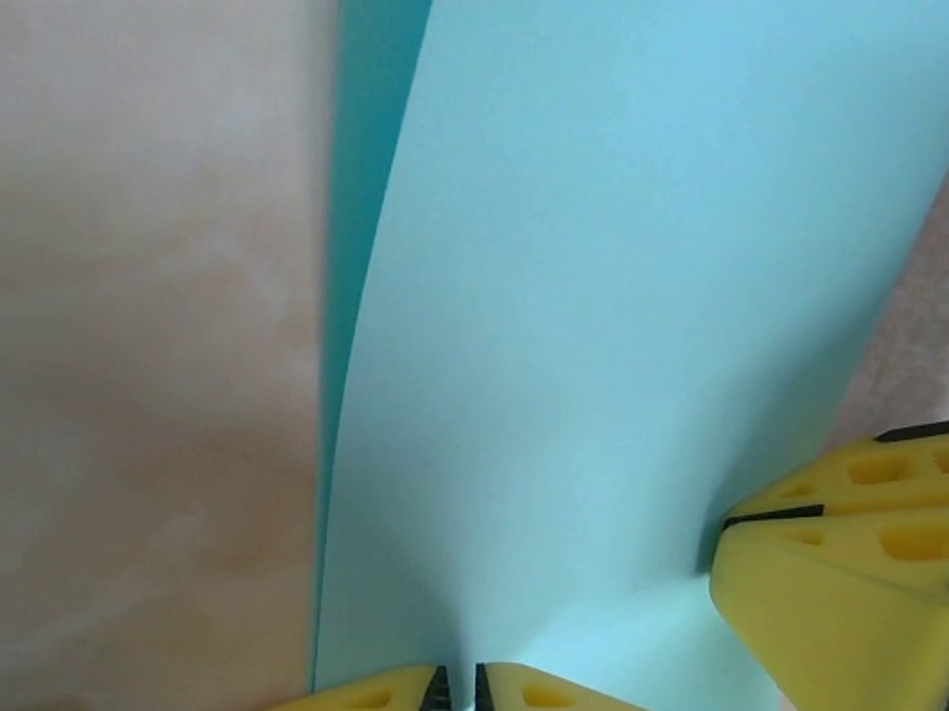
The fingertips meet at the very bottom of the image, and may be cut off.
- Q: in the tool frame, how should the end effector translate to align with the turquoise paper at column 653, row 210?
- 2.6 centimetres to the right; 5.8 centimetres up
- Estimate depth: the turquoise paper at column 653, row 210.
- About 9.1 centimetres
